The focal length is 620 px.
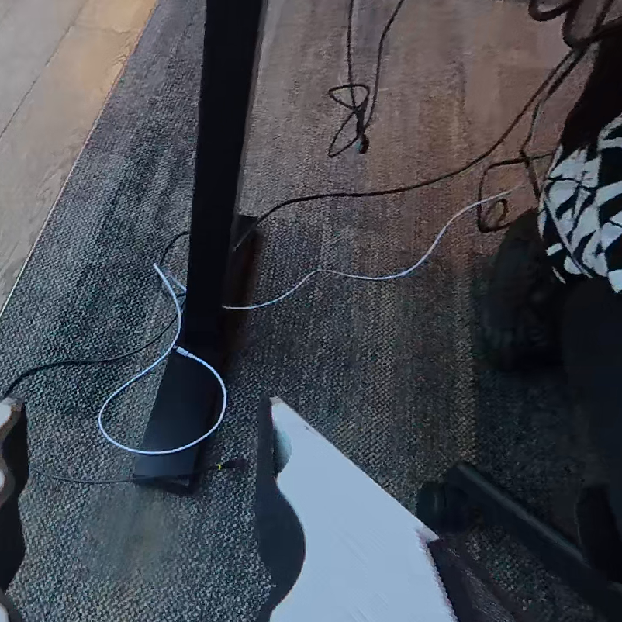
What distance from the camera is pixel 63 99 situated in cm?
139.3

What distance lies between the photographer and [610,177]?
1.690 ft

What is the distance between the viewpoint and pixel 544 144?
1.519 m

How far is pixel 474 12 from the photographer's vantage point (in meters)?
1.933

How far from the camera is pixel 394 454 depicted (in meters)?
0.899

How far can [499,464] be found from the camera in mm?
923

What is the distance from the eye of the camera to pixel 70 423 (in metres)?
0.815

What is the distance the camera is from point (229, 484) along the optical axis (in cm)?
80.4
